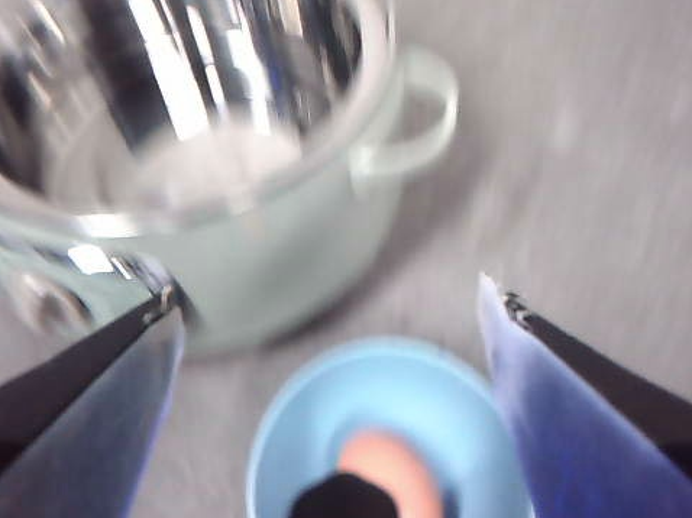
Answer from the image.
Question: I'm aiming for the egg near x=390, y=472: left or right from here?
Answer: Right.

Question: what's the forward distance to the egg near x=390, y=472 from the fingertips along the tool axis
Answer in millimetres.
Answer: ~113 millimetres.

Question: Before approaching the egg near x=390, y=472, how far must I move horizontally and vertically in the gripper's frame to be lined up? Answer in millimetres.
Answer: Right 25 millimetres, down 158 millimetres.

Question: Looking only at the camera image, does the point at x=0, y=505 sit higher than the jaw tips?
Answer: No.

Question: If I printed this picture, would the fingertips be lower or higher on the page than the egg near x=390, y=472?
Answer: Higher.

